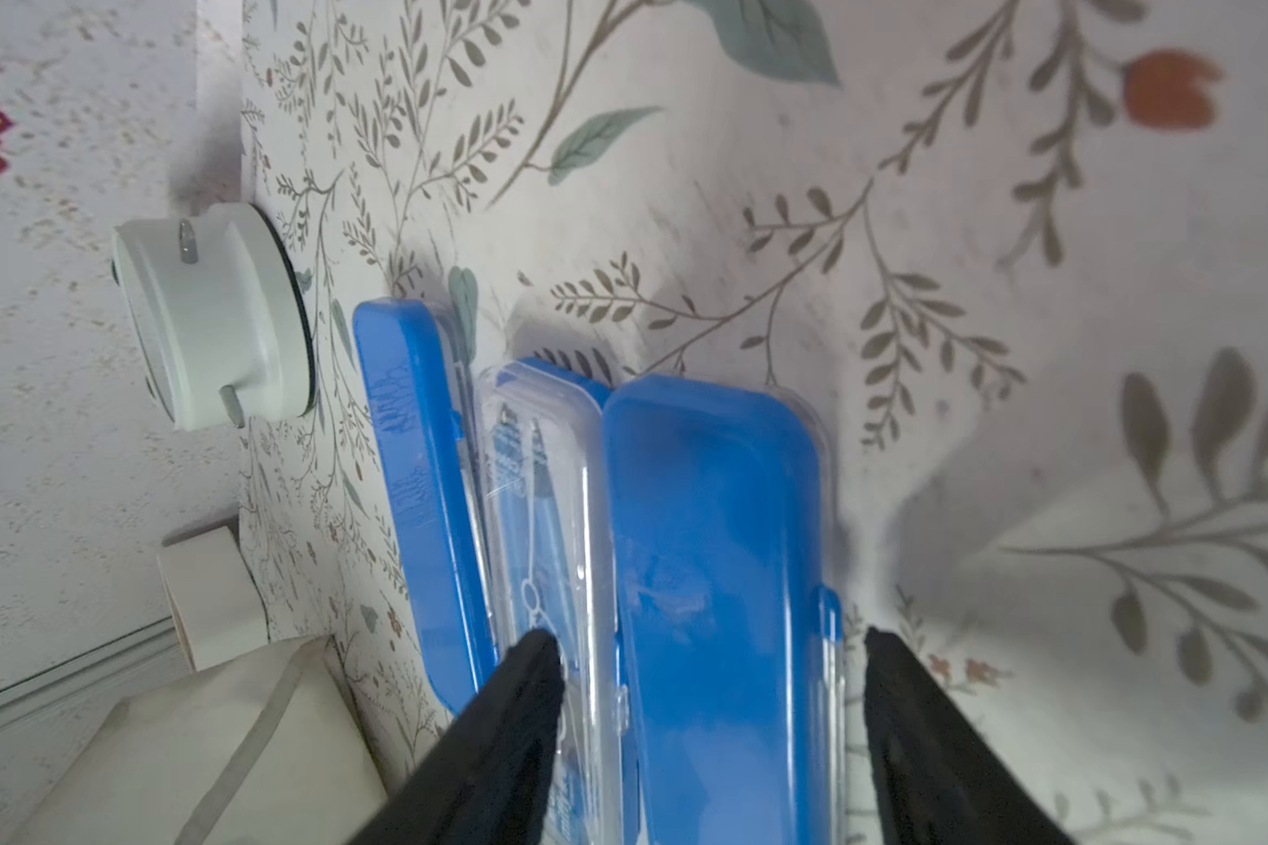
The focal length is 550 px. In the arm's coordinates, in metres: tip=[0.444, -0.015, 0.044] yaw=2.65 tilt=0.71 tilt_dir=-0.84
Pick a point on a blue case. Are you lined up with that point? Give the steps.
Blue case: pixel (715, 502)
Spot straight below the gripper: (754, 629)
Offset right in the image ≈ -0.009 m
Offset up in the image ≈ 0.023 m
Image right, in the arm's axes = (cos(yaw), sin(yaw)) = (cos(2.65), sin(2.65)) = (-0.882, 0.472)
Image up, in the arm's axes = (-sin(yaw), cos(yaw)) = (-0.472, -0.882)
Move = offset right * image right + offset up * image up = -0.009 * (-0.882, 0.472) + 0.023 * (-0.472, -0.882) = (-0.003, -0.025) m
Goal = tip + move = (0.444, -0.015) + (-0.003, -0.025) = (0.441, -0.040) m
Distance to move = sqrt((-0.003)^2 + (-0.025)^2) = 0.025 m
Lined up (within 0.02 m)? 0.025 >= 0.02, so no
